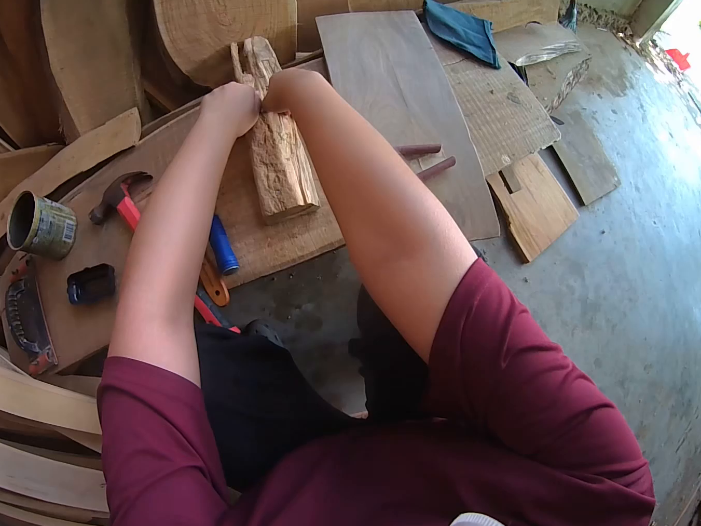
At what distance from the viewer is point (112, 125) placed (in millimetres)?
425

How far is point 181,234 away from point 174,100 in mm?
457

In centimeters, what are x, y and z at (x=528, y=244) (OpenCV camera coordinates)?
(47.1, -4.9, 75.2)

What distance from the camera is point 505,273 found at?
2.498 feet

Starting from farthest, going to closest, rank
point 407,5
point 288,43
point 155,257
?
point 407,5 > point 288,43 > point 155,257

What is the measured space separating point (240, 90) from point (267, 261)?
0.24 meters

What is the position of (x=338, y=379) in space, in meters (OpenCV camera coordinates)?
(-0.028, 0.275, 0.719)

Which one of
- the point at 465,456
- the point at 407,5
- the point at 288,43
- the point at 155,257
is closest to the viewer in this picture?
the point at 465,456

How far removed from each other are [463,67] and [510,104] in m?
0.11

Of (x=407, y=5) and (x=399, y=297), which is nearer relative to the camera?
(x=399, y=297)

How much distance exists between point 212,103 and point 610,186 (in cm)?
119.1

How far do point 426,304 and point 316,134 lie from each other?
0.592ft

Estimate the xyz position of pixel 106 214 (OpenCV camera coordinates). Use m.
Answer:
(-0.403, -0.083, 0.409)

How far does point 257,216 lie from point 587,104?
1316 mm

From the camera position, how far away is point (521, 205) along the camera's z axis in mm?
768

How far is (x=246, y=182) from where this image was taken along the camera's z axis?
17.40 inches

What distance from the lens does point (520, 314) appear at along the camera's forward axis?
0.610 feet

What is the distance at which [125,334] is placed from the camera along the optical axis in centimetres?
19.5

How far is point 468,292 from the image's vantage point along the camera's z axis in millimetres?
188

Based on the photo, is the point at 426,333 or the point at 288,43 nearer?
the point at 426,333

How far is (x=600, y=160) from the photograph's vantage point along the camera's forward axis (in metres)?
0.82

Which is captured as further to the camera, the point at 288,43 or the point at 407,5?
the point at 407,5

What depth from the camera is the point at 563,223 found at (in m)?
0.77
